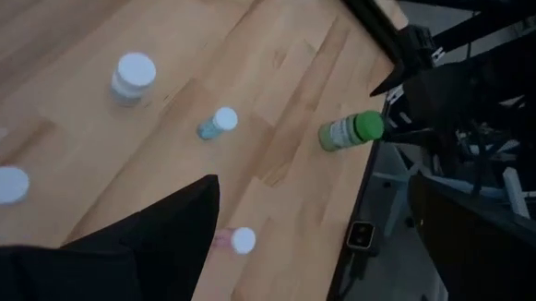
Which side of the white cap at [244, 236], left or right in the camera view, faces away from the green bottle at [347, 133]? -> Left.
When the white bottle at [134, 76] is spotted before the green bottle at [347, 133] during a straight side-to-side glance across the photo, toward which side, right or left, is the glance moving? -> Right.
Would rotating the camera to the left push the white bottle at [134, 76] further from the centre of view? -> No.
